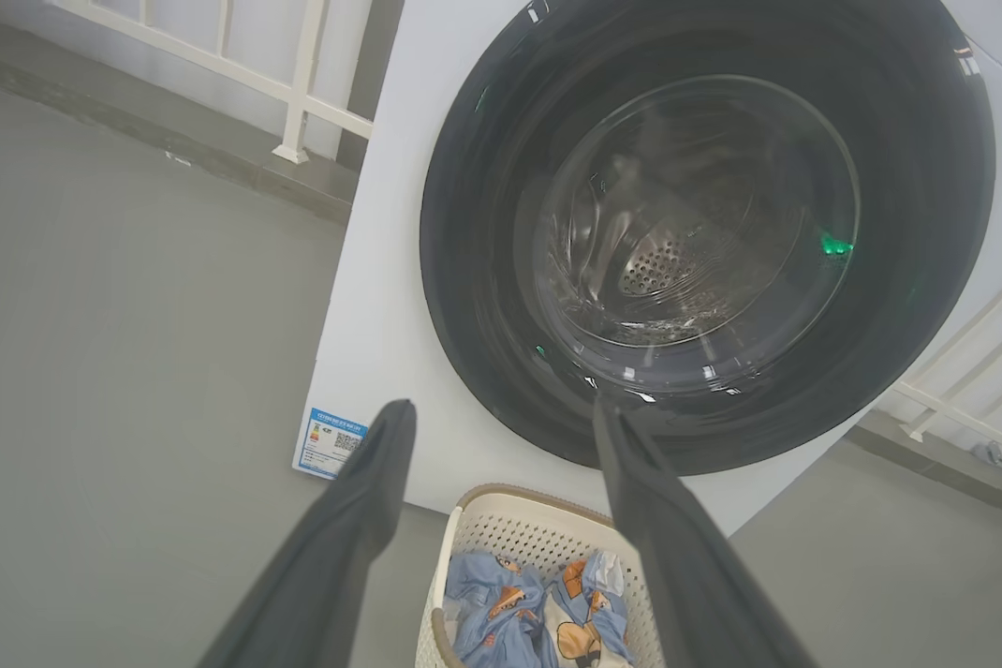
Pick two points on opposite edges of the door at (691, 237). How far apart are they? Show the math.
Real size: about 47.3 cm
Endpoints: (419, 237), (982, 237)
Apparent size = 982 - 419 = 563 px
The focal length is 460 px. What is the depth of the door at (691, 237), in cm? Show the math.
Distance from the camera = focal length * real size / apparent size = 460 * 47.3 / 563 = 38.6 cm
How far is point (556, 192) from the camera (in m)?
0.412
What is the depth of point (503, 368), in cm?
46.6
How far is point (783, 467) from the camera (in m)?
0.579
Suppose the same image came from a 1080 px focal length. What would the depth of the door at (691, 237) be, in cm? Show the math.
Distance from the camera = focal length * real size / apparent size = 1080 * 47.3 / 563 = 90.7 cm
